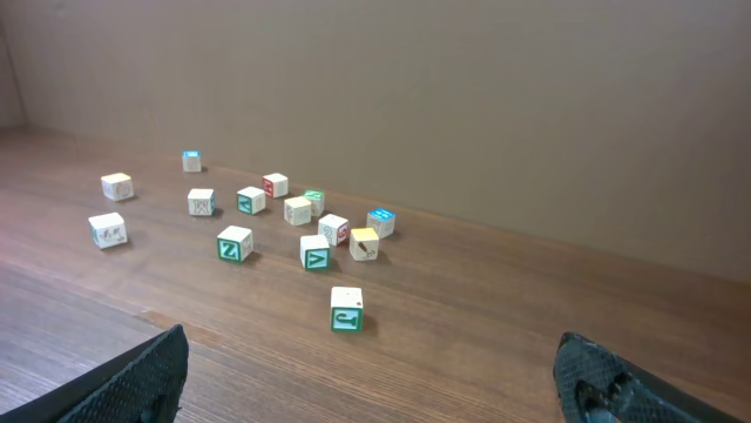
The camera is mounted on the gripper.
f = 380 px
[request] If the image were rotated a full 360 degrees, which side would the cream cube at [236, 236] be on, left or right?
[1] left [2] right
[reply] 1
[request] If someone blew on the cream cube at [236, 236] from the side facing away from the middle of the photo, which way would it drift in the image, right or left?
[1] left [2] right
[reply] 2
